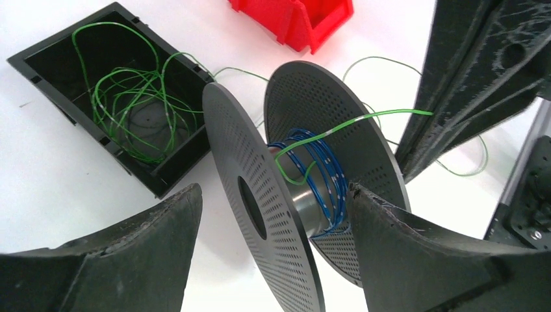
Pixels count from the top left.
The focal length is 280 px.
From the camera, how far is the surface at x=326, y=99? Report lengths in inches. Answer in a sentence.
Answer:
Along the camera's viewing axis, the surface at x=326, y=99 is 7.4 in out.
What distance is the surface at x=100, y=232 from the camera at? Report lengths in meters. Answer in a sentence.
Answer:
Seen from the camera, the surface at x=100, y=232 lies at a depth of 0.086 m.
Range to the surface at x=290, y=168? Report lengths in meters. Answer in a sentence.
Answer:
The distance from the camera to the surface at x=290, y=168 is 0.202 m.
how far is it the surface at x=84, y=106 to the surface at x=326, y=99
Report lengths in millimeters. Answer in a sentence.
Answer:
The surface at x=326, y=99 lies at a distance from the surface at x=84, y=106 of about 298 mm.
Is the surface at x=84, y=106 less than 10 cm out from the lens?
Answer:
No.
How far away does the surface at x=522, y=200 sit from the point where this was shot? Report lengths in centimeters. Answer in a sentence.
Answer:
Looking through the camera, the surface at x=522, y=200 is about 39.6 cm away.
